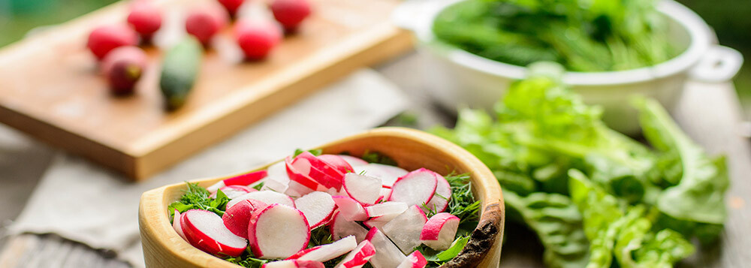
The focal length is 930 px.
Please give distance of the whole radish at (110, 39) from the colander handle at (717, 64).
42.1 cm
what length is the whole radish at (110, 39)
3.6 cm
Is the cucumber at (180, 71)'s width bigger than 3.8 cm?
no
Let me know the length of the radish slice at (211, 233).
3.2 cm
